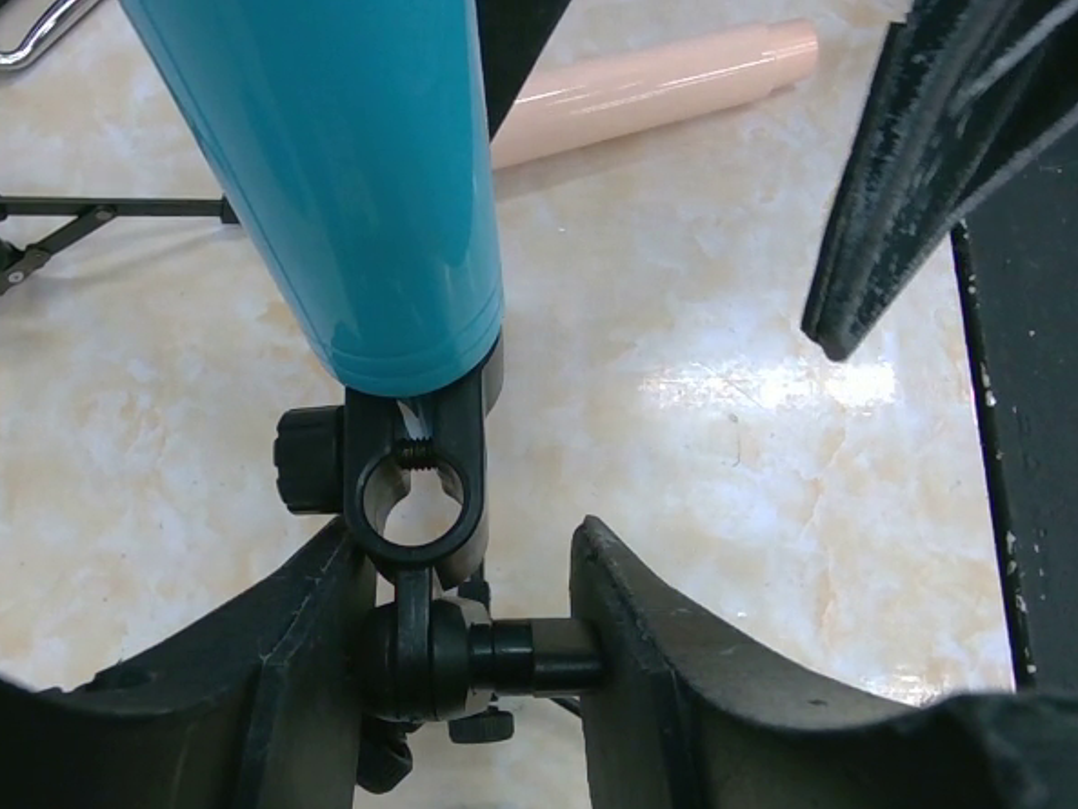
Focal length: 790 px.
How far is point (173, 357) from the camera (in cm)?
33.3
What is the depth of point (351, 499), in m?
0.123
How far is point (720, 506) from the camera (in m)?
0.301
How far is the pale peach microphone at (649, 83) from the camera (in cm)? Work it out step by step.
Actual size: about 2.9 cm
Endpoints: (641, 51), (660, 123)
Apparent size = sqrt((660 - 641)^2 + (123 - 51)^2) = 74 px
Depth = focal length * actual size / apparent size = 790 * 2.9 / 74 = 31.0 cm
